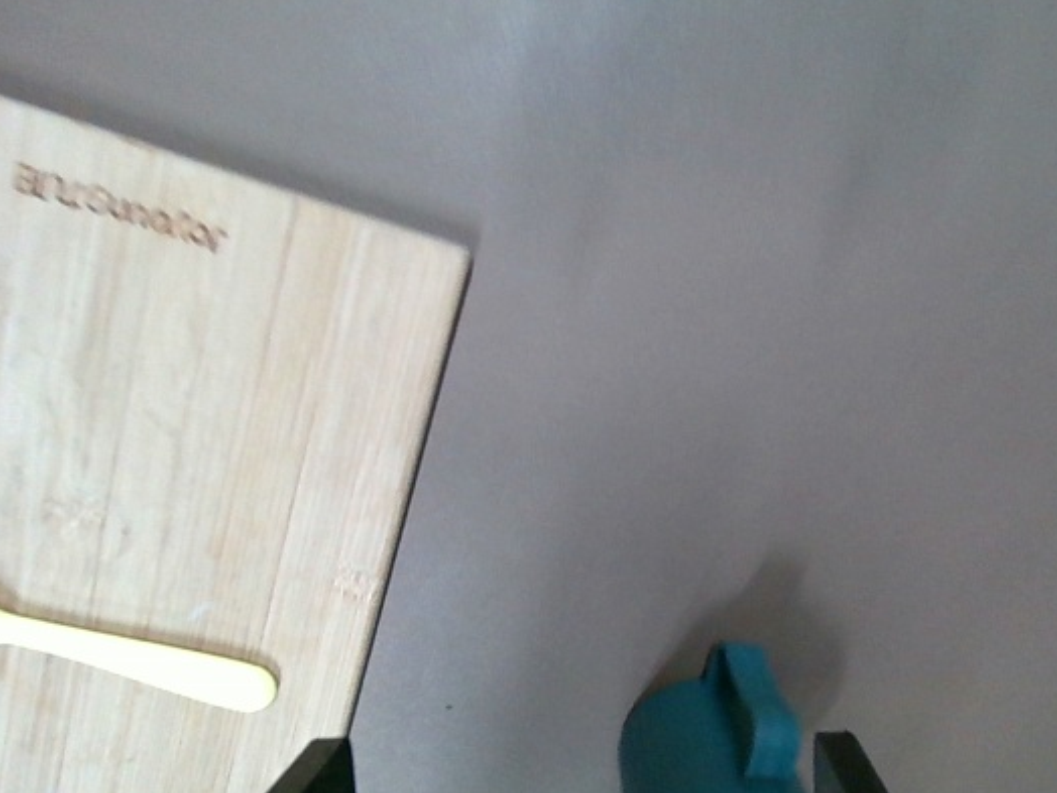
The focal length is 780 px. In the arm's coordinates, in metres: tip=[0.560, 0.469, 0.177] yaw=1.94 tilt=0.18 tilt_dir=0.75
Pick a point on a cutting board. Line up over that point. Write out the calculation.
Cutting board: at (218, 344)
Where the gripper would land: (580, 484)
Offset right in the picture ≈ -0.131 m
Offset up in the picture ≈ 0.064 m
Picture right, in the arm's axes = (cos(yaw), sin(yaw)) = (cos(1.94), sin(1.94)) = (-0.361, 0.933)
Picture up, in the arm's axes = (-sin(yaw), cos(yaw)) = (-0.933, -0.361)
Move = offset right × picture right + offset up × picture up = -0.131 × (-0.361, 0.933) + 0.064 × (-0.933, -0.361) = (-0.012, -0.145) m
Target = tip + move = (0.560, 0.469) + (-0.012, -0.145) = (0.548, 0.324) m
Distance to move = √((-0.012)² + (-0.145)²) = 0.145 m
Lined up before moving (within 0.02 m)? 0.145 ≥ 0.02, so no
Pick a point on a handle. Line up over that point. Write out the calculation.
Handle: at (765, 727)
Where the gripper would land: (580, 484)
Offset right in the picture ≈ 0.063 m
Offset up in the picture ≈ -0.066 m
Picture right, in the arm's axes = (cos(yaw), sin(yaw)) = (cos(1.94), sin(1.94)) = (-0.361, 0.933)
Picture up, in the arm's axes = (-sin(yaw), cos(yaw)) = (-0.933, -0.361)
Move = offset right × picture right + offset up × picture up = 0.063 × (-0.361, 0.933) + (-0.066) × (-0.933, -0.361) = (0.039, 0.083) m
Target = tip + move = (0.560, 0.469) + (0.039, 0.083) = (0.599, 0.552) m
Distance to move = √(0.039² + 0.083²) = 0.092 m
Lined up before moving (within 0.02 m)? 0.092 ≥ 0.02, so no
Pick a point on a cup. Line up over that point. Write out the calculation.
Cup: at (729, 763)
Where the gripper would land: (580, 484)
Offset right in the picture ≈ 0.053 m
Offset up in the picture ≈ -0.088 m
Picture right, in the arm's axes = (cos(yaw), sin(yaw)) = (cos(1.94), sin(1.94)) = (-0.361, 0.933)
Picture up, in the arm's axes = (-sin(yaw), cos(yaw)) = (-0.933, -0.361)
Move = offset right × picture right + offset up × picture up = 0.053 × (-0.361, 0.933) + (-0.088) × (-0.933, -0.361) = (0.063, 0.081) m
Target = tip + move = (0.560, 0.469) + (0.063, 0.081) = (0.623, 0.550) m
Distance to move = √(0.063² + 0.081²) = 0.103 m
Lined up before moving (within 0.02 m)? 0.103 ≥ 0.02, so no
